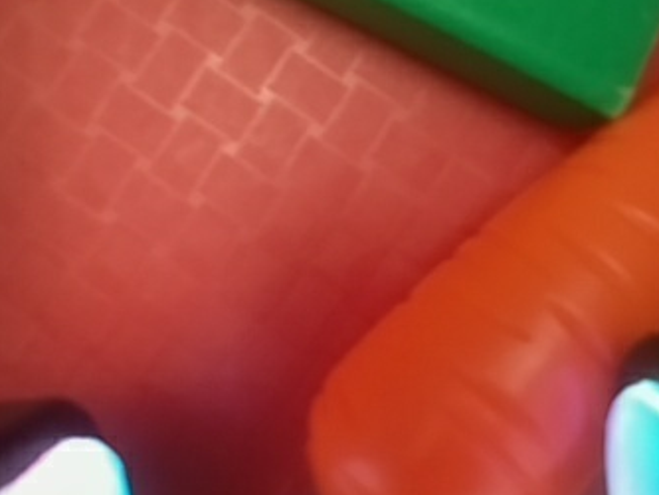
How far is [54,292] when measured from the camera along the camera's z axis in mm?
122

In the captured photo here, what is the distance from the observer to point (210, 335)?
0.12 meters

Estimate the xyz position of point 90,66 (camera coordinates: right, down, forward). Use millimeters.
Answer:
(-45, -34, 121)

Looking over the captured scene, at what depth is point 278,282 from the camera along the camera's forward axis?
0.399 ft

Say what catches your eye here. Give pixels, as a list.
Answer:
- carrot (602, 296)

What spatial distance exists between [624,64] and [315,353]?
0.07m

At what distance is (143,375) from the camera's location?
0.12m

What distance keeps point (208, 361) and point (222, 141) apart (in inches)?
1.59

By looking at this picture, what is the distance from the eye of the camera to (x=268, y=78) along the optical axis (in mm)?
121

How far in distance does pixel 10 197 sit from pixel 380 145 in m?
0.07

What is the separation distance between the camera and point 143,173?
122 millimetres

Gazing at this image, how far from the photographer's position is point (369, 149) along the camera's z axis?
0.396ft

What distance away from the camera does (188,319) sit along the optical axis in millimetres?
122

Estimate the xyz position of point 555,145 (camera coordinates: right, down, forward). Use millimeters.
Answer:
(42, -19, 118)

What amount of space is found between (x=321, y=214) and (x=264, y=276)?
0.01m
